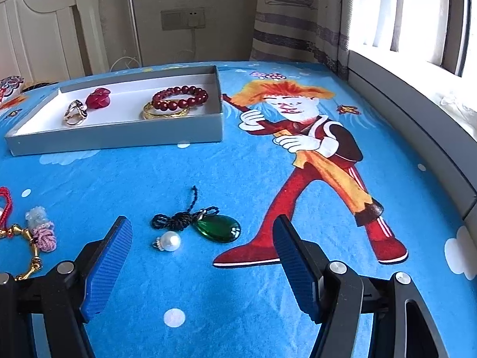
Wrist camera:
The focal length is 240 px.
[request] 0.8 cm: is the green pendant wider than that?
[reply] yep
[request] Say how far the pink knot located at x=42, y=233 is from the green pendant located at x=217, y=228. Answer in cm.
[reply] I'd say 14 cm.
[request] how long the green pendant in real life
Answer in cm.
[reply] My estimate is 3 cm.
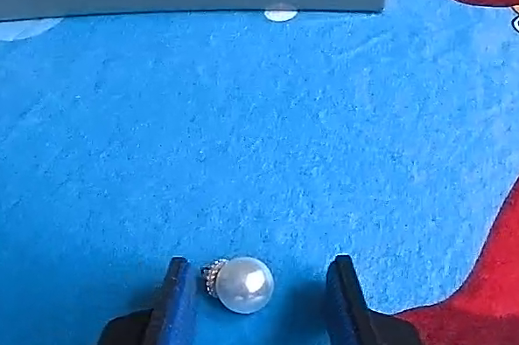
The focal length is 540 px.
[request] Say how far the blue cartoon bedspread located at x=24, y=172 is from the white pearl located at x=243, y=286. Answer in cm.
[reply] I'd say 9 cm.
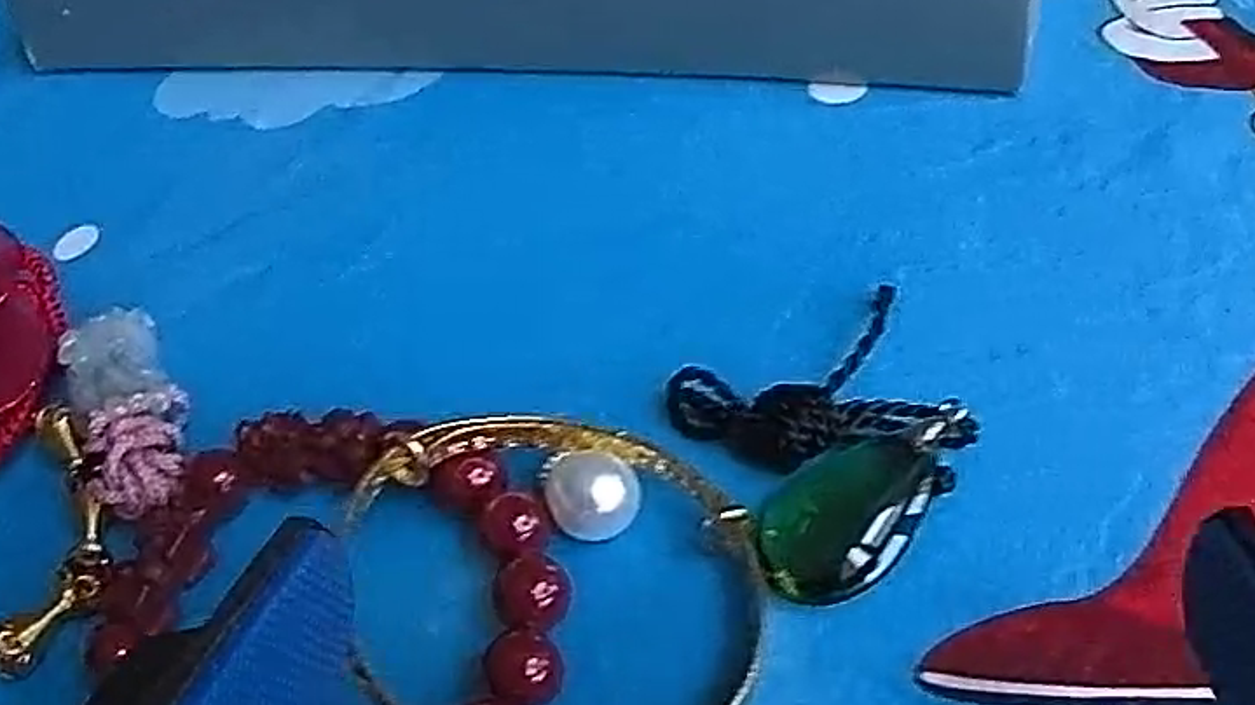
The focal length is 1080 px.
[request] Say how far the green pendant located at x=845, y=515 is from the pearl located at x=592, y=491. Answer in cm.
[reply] I'd say 4 cm.
